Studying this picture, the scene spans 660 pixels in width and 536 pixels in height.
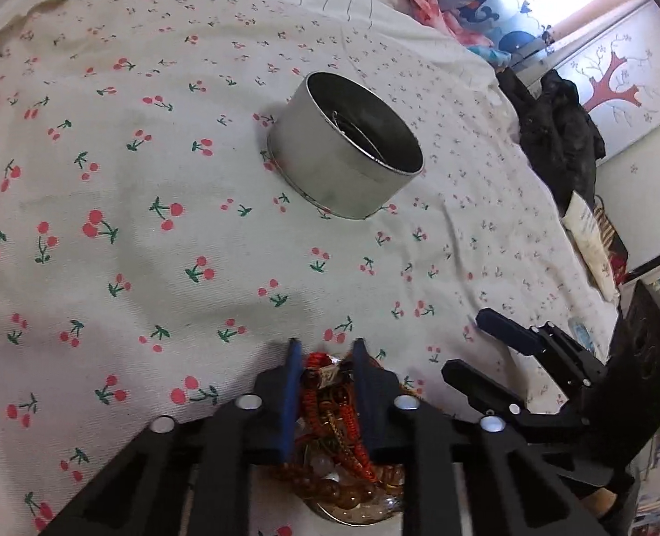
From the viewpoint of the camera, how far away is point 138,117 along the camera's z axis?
0.106 metres

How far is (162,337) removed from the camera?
98 millimetres

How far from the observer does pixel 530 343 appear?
16.8cm

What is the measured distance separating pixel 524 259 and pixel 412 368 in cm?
27.5

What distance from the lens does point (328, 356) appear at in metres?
0.124

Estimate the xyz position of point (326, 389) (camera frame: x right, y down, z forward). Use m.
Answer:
(-0.001, 0.052, 0.115)

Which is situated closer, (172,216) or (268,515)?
(268,515)

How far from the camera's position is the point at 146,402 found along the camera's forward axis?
8.3cm

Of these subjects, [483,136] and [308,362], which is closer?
[308,362]

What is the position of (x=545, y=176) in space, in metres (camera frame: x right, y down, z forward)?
(0.644, -0.276, 0.652)

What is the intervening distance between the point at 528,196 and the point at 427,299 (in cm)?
42.9

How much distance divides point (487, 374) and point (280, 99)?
25.6 centimetres

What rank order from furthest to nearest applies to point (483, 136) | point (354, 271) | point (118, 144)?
1. point (483, 136)
2. point (354, 271)
3. point (118, 144)

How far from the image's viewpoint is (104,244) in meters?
0.093

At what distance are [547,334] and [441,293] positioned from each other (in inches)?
3.77

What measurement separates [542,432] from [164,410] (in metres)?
0.175

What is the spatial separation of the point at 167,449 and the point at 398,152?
0.219 m

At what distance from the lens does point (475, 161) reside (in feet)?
1.122

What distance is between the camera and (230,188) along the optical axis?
0.435ft

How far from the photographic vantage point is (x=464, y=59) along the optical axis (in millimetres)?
599

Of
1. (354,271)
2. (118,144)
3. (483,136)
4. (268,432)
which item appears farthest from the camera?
(483,136)

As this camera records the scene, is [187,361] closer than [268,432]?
No

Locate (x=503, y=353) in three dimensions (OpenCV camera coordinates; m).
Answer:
(0.140, 0.068, 0.194)
